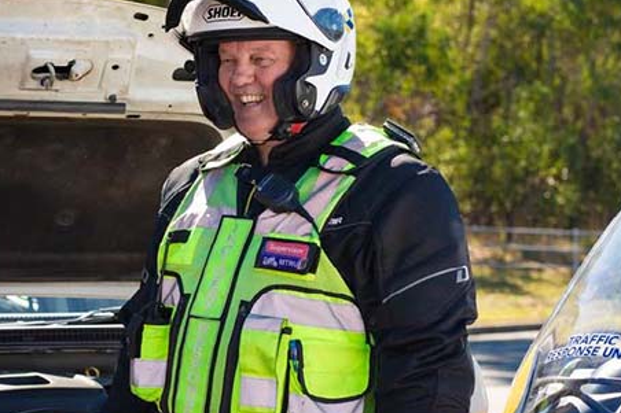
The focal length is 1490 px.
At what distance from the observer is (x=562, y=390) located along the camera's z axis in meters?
3.40

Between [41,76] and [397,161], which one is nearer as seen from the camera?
[397,161]

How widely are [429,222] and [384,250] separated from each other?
110 millimetres

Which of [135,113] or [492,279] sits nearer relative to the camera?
[135,113]

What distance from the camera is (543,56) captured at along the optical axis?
3050 centimetres

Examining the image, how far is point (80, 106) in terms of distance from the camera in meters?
4.62

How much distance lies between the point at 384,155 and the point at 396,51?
849 inches

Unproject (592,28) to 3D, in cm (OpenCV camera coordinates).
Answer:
(562, -355, 3026)

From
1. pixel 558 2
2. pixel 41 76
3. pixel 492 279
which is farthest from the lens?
pixel 558 2

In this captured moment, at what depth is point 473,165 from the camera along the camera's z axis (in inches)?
1139

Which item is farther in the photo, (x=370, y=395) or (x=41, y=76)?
(x=41, y=76)

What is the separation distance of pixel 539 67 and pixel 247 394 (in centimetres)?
2833

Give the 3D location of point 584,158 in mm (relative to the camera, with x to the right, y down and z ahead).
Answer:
(5482, -955, 30246)

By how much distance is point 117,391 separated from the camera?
135 inches

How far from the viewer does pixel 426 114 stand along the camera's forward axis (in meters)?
28.6

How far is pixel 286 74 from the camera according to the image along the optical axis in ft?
10.4

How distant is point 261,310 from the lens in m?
2.98

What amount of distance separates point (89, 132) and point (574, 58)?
1063 inches

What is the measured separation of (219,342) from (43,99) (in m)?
1.76

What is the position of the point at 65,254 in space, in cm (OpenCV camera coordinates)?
(-92, 18, 552)

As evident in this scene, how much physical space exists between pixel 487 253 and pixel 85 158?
69.8 feet

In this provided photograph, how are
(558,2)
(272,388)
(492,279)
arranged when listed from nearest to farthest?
(272,388)
(492,279)
(558,2)

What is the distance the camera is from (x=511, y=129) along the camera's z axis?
1164 inches
